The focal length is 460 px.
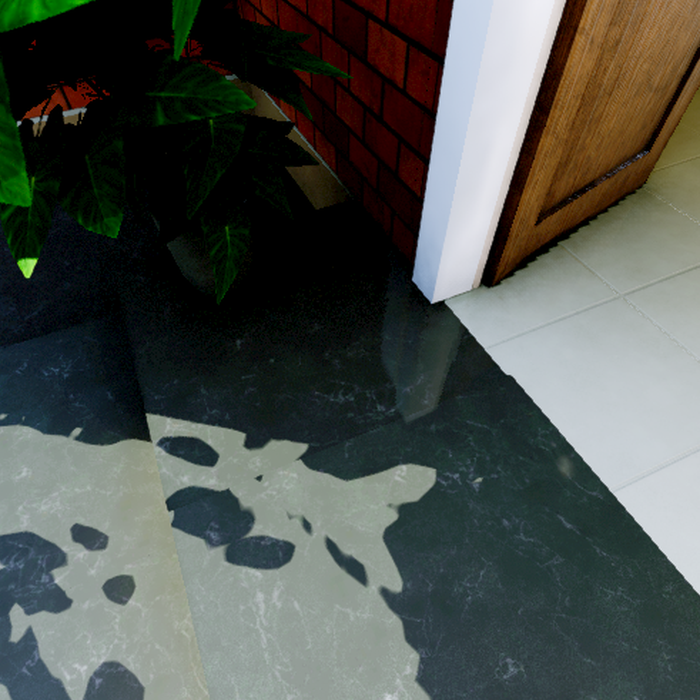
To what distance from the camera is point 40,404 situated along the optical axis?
1.50m

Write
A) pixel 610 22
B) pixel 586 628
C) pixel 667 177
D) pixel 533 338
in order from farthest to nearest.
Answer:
pixel 667 177, pixel 533 338, pixel 610 22, pixel 586 628

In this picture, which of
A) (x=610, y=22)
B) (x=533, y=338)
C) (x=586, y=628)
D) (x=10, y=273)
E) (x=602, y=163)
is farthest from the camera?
(x=10, y=273)

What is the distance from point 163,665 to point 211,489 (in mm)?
427

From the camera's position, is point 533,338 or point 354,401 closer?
point 354,401

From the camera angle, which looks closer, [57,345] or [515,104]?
[515,104]

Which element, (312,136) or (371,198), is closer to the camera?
(371,198)

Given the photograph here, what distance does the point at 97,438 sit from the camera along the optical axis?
1418mm

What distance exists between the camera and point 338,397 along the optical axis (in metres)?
1.29

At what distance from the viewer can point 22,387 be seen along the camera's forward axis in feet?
5.07

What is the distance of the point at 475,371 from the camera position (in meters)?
1.35

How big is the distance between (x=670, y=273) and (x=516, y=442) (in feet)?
2.98

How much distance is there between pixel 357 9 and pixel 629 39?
2.47 feet

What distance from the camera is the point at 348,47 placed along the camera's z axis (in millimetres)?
1574

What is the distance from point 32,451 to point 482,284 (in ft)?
5.17

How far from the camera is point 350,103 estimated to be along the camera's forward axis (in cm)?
169

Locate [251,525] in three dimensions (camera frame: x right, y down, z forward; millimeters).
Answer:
(-237, 421, 1052)

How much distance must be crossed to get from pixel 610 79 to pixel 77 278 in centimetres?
219

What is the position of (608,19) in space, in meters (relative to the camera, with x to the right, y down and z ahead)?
(0.55, -0.71, 1.08)

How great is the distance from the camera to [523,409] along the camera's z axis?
4.16ft

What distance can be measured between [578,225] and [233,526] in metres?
1.58

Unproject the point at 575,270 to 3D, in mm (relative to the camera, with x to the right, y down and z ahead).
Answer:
(762, -265, 1631)

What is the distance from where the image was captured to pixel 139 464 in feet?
4.47
